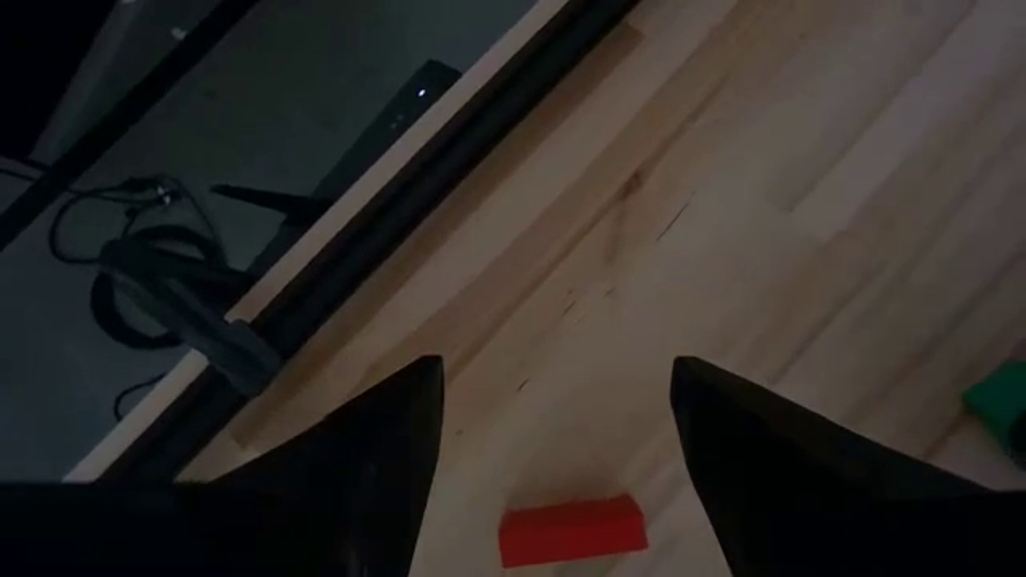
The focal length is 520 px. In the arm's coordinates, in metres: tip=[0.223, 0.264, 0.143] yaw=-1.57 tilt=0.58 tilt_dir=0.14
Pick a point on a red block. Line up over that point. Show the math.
Red block: at (569, 529)
Going straight down, the gripper lands at: (566, 399)
Offset right in the picture ≈ 0.000 m
Offset up in the picture ≈ -0.054 m
Picture right, in the arm's axes = (cos(yaw), sin(yaw)) = (cos(-1.57), sin(-1.57)) = (0.001, -1.000)
Picture up, in the arm's axes = (-sin(yaw), cos(yaw)) = (1.000, 0.001)
Move = offset right × picture right + offset up × picture up = 0.000 × (0.001, -1.000) + (-0.054) × (1.000, 0.001) = (-0.054, 0.000) m
Goal = tip + move = (0.223, 0.264) + (-0.054, 0.000) = (0.169, 0.264) m
Distance to move = √((-0.054)² + 0.000²) = 0.054 m
Lined up to begin with (within 0.02 m)? 0.054 ≥ 0.02, so no
